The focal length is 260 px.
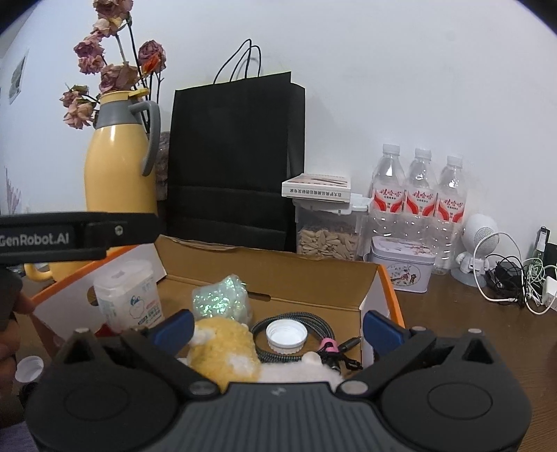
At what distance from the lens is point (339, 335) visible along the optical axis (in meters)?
0.278

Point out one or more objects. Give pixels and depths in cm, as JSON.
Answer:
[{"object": "black paper bag", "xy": [233, 156], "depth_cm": 42.1}, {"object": "open orange-edged cardboard box", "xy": [389, 296], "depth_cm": 22.6}]

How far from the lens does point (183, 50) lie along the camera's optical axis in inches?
18.58

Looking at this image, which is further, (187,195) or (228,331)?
(187,195)

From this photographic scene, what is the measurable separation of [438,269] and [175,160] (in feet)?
1.830

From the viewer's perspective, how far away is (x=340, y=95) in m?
0.429

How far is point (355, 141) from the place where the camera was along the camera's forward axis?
453 millimetres

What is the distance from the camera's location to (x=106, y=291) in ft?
0.627

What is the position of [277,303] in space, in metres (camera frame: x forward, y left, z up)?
(0.335, 0.003, -0.069)

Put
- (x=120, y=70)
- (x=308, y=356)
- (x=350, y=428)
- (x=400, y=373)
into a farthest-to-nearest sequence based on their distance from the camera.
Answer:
(x=120, y=70) → (x=308, y=356) → (x=400, y=373) → (x=350, y=428)

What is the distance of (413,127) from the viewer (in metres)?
0.407

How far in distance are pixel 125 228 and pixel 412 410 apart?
14.6 centimetres

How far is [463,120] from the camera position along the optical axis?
363 mm

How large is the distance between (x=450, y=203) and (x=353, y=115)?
24.7 centimetres

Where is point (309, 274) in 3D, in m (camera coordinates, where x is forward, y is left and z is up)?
(0.318, -0.037, -0.029)

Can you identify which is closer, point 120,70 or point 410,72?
point 120,70

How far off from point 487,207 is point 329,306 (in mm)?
407

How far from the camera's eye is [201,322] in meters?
0.198
